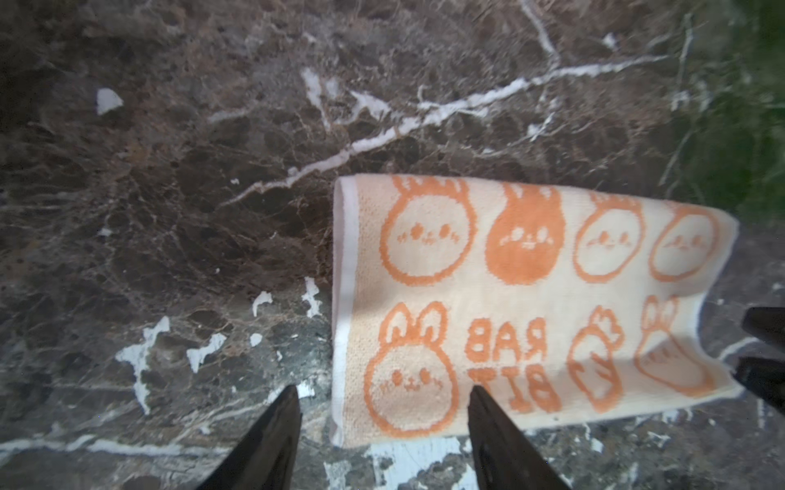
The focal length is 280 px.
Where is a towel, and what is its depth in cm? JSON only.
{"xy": [509, 297], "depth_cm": 15.2}
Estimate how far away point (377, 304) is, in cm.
13.1
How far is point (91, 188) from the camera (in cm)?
11.7
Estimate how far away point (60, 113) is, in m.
0.11
